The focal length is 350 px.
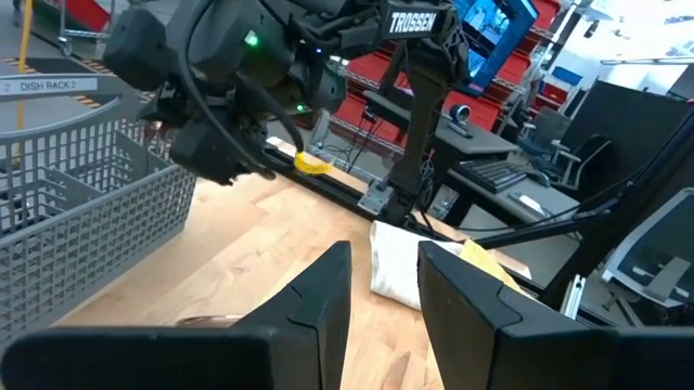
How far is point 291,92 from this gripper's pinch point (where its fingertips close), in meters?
0.22

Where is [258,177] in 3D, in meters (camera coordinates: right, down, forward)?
(-0.194, -0.046, 0.748)

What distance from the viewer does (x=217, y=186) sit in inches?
25.89

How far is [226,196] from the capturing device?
64.1 cm

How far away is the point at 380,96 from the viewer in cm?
134.6

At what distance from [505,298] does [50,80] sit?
1.369ft

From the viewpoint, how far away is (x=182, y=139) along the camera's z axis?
0.30 meters

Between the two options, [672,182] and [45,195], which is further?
[672,182]

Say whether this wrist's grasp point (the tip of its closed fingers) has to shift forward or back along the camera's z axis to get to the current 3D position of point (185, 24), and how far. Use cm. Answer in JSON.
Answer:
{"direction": "forward", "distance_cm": 12.3}

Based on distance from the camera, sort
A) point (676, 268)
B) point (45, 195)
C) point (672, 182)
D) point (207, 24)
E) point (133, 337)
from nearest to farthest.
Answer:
point (133, 337) < point (207, 24) < point (45, 195) < point (672, 182) < point (676, 268)

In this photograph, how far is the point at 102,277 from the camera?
0.38m

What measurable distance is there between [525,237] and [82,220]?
0.72m

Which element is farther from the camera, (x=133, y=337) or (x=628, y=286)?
(x=628, y=286)

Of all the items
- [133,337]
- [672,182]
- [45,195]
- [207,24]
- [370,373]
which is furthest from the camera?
[672,182]

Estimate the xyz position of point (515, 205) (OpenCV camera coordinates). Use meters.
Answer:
(0.507, 0.021, 1.070)

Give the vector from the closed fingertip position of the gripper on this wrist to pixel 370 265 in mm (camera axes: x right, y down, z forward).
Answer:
(27, 103, 525)

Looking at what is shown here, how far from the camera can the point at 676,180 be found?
59.6 cm

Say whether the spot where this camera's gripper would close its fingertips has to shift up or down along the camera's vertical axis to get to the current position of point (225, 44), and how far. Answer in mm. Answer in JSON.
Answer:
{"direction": "up", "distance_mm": 118}

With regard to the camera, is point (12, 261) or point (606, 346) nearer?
point (606, 346)

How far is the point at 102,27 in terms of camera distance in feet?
10.23

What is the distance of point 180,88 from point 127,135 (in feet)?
0.54

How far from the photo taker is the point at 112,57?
0.877 ft

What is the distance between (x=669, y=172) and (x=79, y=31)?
401.9 cm

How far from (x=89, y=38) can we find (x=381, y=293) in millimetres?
3853

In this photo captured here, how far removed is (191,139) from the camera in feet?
0.99

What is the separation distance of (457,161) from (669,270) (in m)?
1.86

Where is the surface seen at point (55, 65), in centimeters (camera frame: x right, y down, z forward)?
(-231.7, -104.9, 273.6)
